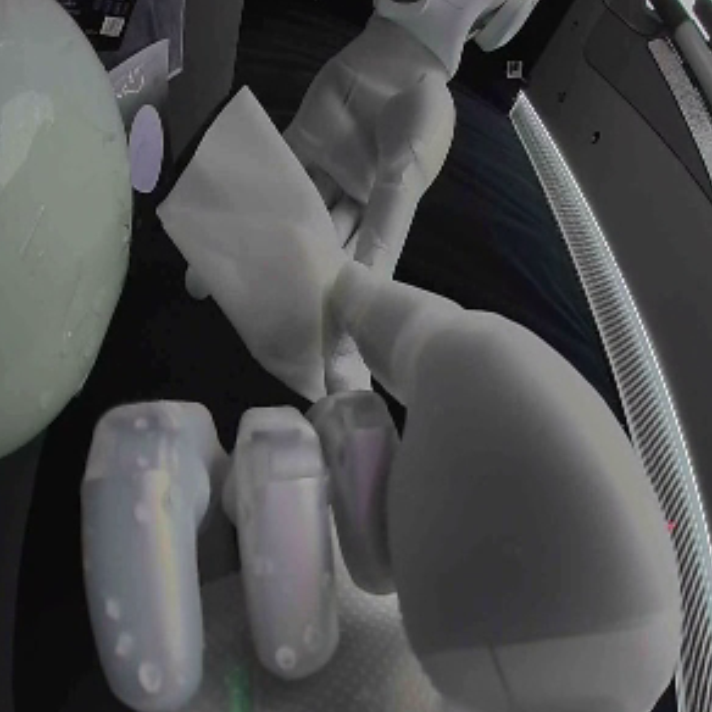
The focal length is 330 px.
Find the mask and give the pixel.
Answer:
(254, 237)

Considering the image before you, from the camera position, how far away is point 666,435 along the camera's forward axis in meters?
0.914

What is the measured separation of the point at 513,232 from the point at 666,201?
804mm

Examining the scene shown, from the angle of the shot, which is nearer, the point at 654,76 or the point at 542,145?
the point at 654,76

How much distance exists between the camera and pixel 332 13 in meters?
2.138

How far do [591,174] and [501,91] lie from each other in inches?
51.99

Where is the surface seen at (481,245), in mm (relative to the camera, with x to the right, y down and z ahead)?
(525, -387, 1300)

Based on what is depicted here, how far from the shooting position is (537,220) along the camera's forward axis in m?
1.628

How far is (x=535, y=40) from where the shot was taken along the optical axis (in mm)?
2024

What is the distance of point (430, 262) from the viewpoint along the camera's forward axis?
1126 millimetres

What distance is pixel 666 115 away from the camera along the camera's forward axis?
101.1 cm

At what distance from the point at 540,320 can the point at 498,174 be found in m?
0.890

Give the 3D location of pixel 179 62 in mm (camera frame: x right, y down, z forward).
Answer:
(-256, -320, 360)

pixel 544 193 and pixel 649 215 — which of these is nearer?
pixel 649 215

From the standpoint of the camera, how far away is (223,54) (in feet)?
1.628

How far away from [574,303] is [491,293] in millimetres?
607

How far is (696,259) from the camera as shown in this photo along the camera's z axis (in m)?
0.874
